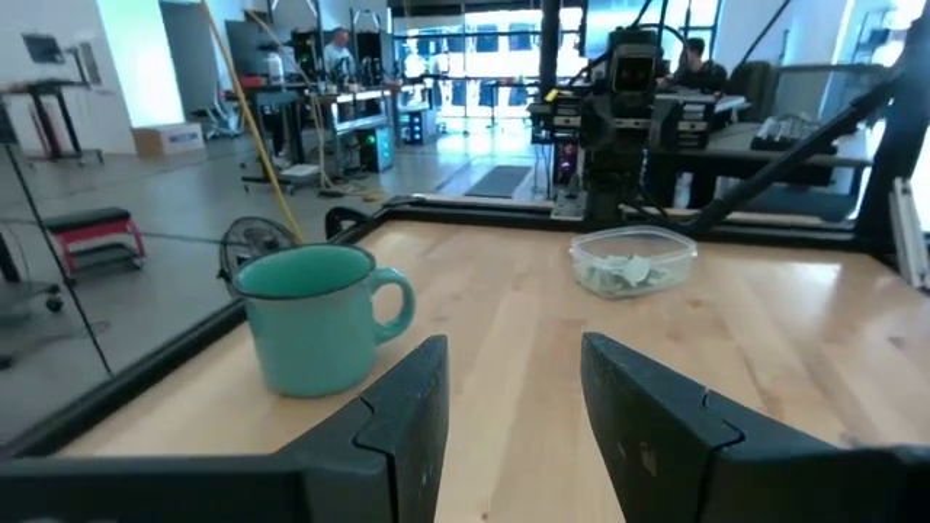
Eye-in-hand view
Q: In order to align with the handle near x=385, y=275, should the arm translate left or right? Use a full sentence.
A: Relative to the gripper, the handle near x=385, y=275 is on the left.
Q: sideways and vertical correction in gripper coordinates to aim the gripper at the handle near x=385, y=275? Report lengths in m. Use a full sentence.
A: In gripper coordinates, pointing the fingers straight at the handle near x=385, y=275 calls for a shift of 0.083 meters left and 0.092 meters down.
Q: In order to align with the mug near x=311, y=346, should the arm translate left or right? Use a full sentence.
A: Relative to the gripper, the mug near x=311, y=346 is on the left.
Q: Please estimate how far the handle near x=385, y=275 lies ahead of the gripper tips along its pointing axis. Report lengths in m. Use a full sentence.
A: Projected onto the approach axis, the distance from the fingertips to the handle near x=385, y=275 comes to 0.284 meters.
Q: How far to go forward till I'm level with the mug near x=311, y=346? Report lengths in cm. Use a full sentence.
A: The forward distance from the fingertips along the tool axis to the mug near x=311, y=346 is 21.6 centimeters.
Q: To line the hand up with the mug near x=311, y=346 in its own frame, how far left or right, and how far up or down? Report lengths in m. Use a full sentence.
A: The sideways and vertical offset from the gripper's axis to the mug near x=311, y=346 is 0.130 meters left and 0.123 meters down.
